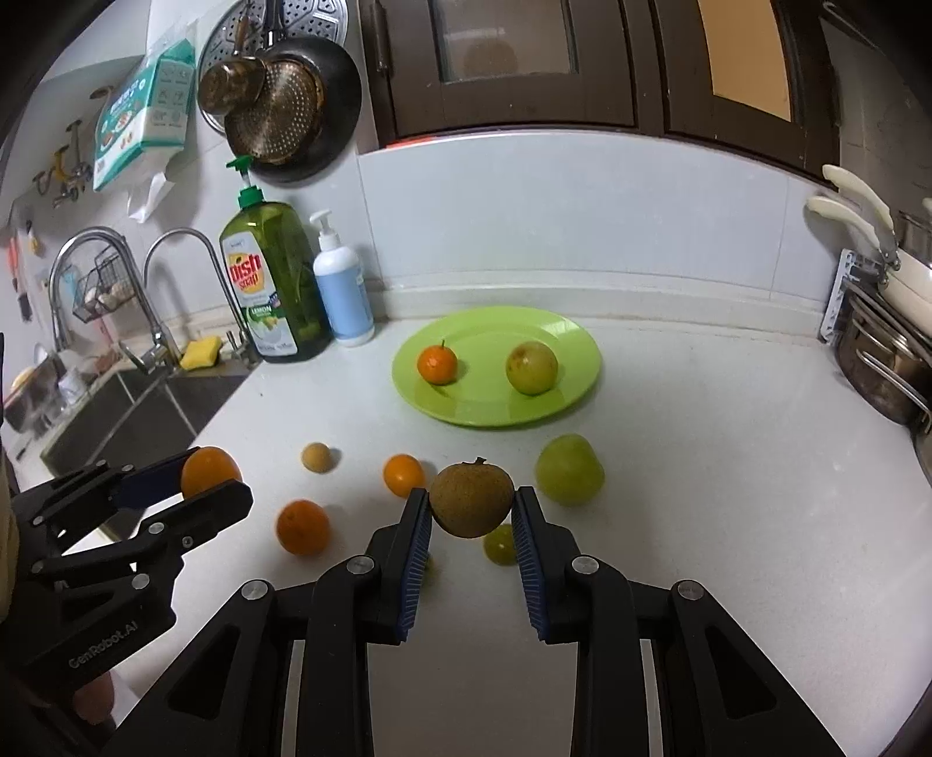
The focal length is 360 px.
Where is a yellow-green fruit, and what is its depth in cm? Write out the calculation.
Pixel: (530, 366)
Opposite edges: (520, 343), (543, 393)
Span in pixels = sqrt((543 - 520)**2 + (393 - 343)**2) = 55 px
True span ~ 5.0 cm
Depth = focal length * true span / span in pixels = 360 * 5.0 / 55 = 32.7 cm
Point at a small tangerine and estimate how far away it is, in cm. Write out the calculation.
Pixel: (437, 363)
Opposite edges: (428, 346), (447, 384)
Span in pixels = sqrt((447 - 428)**2 + (384 - 346)**2) = 42 px
True span ~ 4.3 cm
Depth = focal length * true span / span in pixels = 360 * 4.3 / 42 = 36.9 cm
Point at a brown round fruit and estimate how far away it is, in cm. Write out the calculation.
Pixel: (471, 497)
Opposite edges: (462, 462), (483, 535)
Span in pixels = sqrt((483 - 462)**2 + (535 - 462)**2) = 76 px
True span ~ 2.5 cm
Depth = focal length * true span / span in pixels = 360 * 2.5 / 76 = 11.8 cm
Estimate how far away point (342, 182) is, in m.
0.401
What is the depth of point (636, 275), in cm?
42.4
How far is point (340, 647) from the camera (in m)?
0.052
